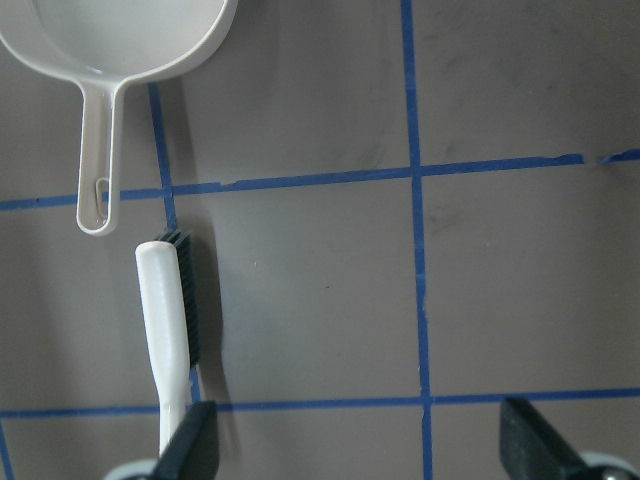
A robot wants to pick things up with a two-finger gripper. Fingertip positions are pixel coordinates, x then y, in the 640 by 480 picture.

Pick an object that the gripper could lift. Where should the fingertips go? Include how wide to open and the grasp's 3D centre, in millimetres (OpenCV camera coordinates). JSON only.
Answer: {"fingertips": [[142, 327], [206, 301]], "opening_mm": 72, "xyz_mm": [-149, 77, 455]}

